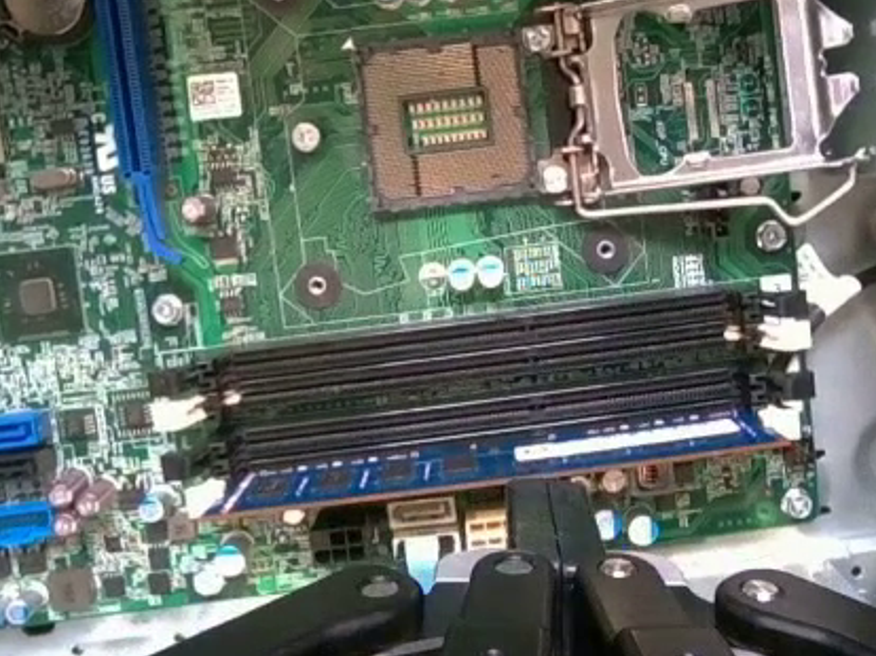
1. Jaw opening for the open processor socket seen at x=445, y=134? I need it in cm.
4 cm.
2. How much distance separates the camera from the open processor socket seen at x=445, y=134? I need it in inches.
8 in.
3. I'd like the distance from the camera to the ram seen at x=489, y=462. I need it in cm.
20 cm.
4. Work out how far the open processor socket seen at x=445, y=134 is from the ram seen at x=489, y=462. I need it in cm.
8 cm.
